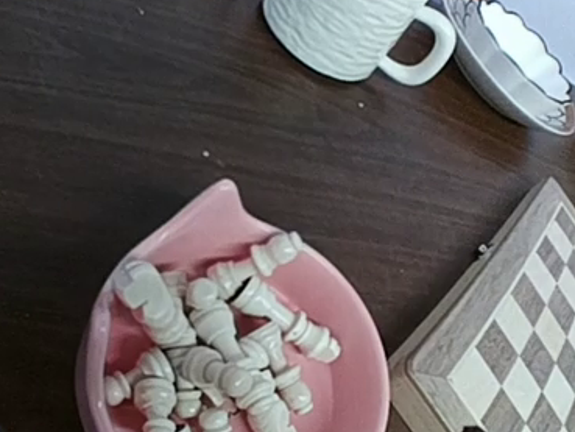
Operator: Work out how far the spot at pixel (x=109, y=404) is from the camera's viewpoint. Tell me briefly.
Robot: The distance from the camera to the spot at pixel (x=109, y=404) is 17.7 cm.
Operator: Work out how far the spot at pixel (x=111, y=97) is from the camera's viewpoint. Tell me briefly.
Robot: The distance from the camera to the spot at pixel (x=111, y=97) is 26.3 cm.
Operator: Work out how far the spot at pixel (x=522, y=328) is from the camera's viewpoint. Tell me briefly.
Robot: The distance from the camera to the spot at pixel (x=522, y=328) is 31.1 cm.
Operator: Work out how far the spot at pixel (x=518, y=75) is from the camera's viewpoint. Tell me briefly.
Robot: The distance from the camera to the spot at pixel (x=518, y=75) is 44.4 cm.
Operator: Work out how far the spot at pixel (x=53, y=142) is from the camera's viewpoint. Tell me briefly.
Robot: The distance from the camera to the spot at pixel (x=53, y=142) is 23.2 cm.
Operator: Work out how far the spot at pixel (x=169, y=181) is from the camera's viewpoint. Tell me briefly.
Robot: The distance from the camera to the spot at pixel (x=169, y=181) is 25.7 cm.
